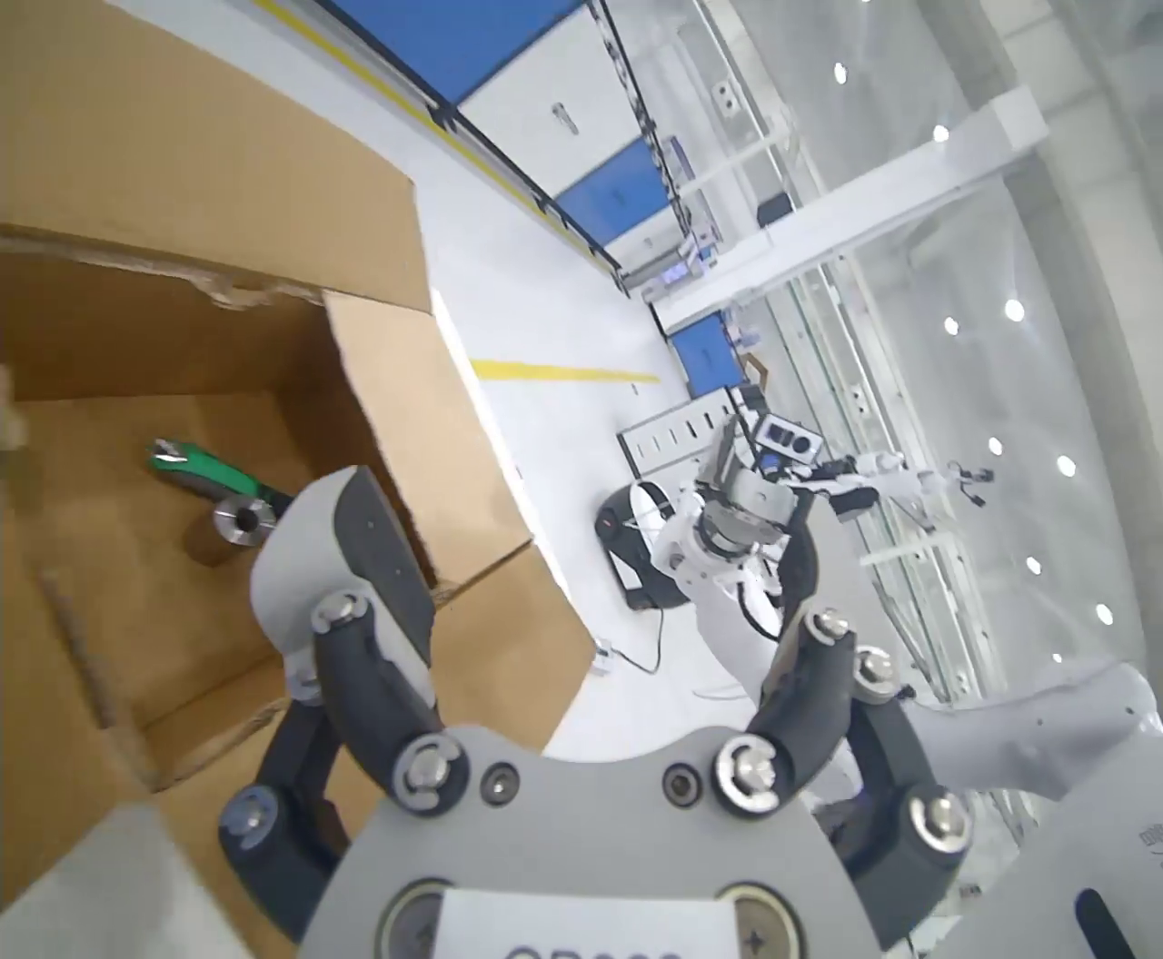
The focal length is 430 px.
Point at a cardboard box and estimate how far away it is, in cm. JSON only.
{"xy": [183, 221], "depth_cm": 21.2}
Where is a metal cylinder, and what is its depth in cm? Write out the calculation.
Location: (236, 524)
Edges: (185, 551), (270, 507)
Size in pixels = √((270 − 185)² + (551 − 507)²) = 96 px
Actual size ≈ 6.5 cm
Distance = focal length × actual size ÷ size in pixels = 430 × 6.5 ÷ 96 = 29.1 cm
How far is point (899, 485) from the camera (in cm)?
178.2
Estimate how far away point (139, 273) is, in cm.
20.4
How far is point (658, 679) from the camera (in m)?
2.400
